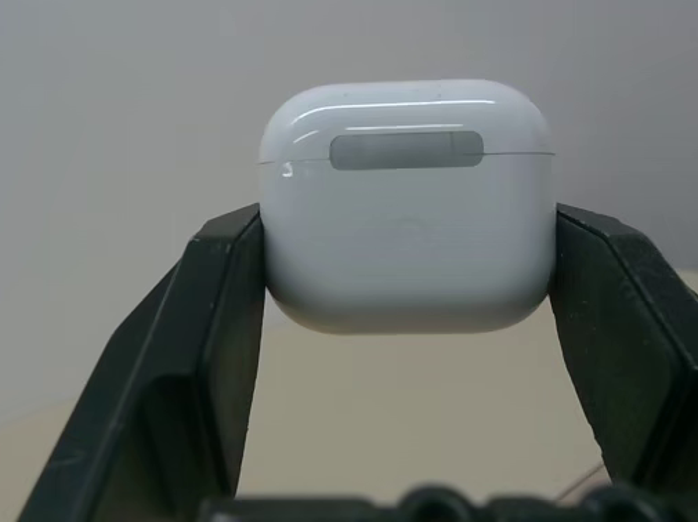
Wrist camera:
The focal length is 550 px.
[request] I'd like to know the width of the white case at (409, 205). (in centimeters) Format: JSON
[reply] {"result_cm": 4.7}
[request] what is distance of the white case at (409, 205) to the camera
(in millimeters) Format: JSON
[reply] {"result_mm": 87}
